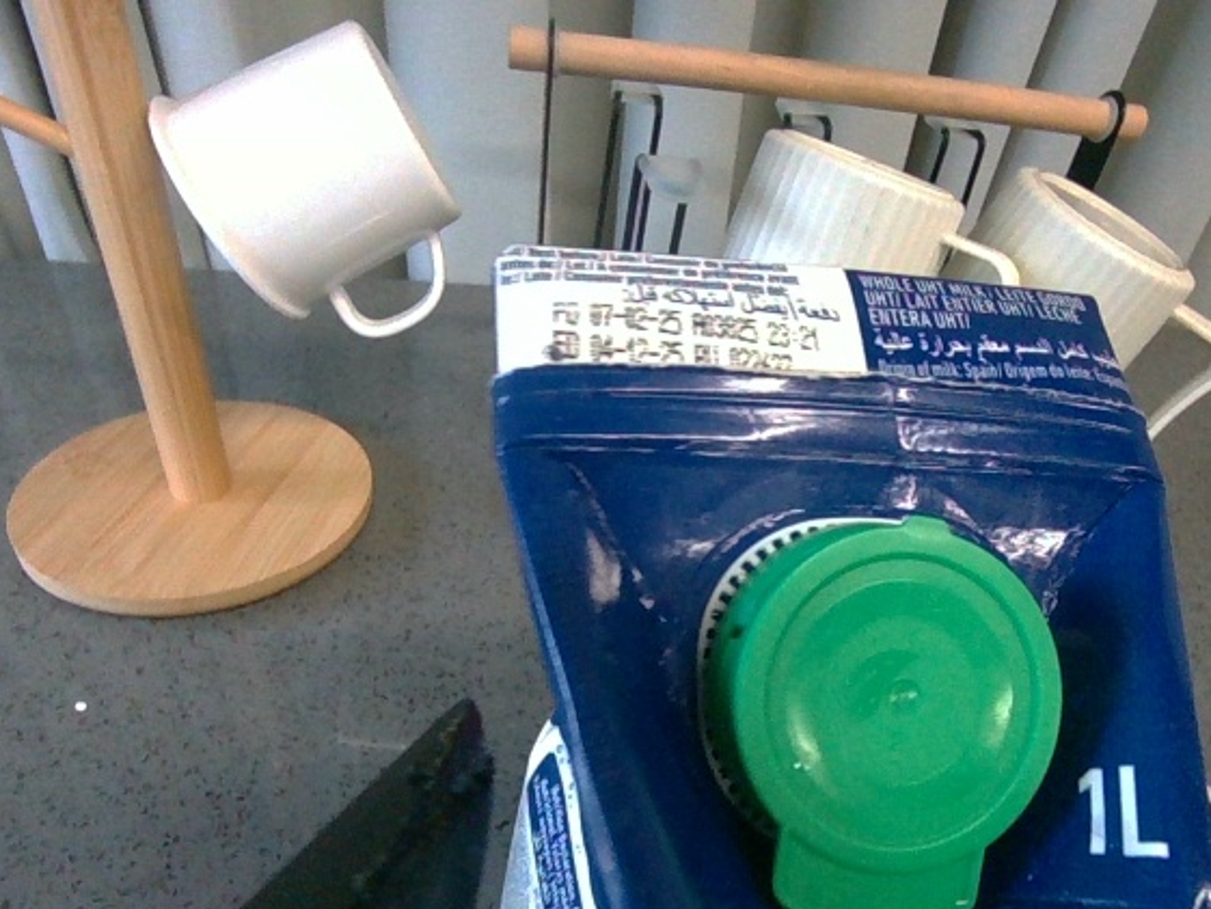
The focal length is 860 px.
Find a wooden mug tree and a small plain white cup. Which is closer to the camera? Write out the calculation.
Wooden mug tree: pixel (160, 413), depth ≈ 30.3 cm
Small plain white cup: pixel (305, 169), depth ≈ 24.7 cm
Comparison: 24.7 < 30.3
Answer: small plain white cup
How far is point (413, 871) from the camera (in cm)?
7.6
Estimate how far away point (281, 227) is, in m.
0.251
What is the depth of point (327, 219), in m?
0.255
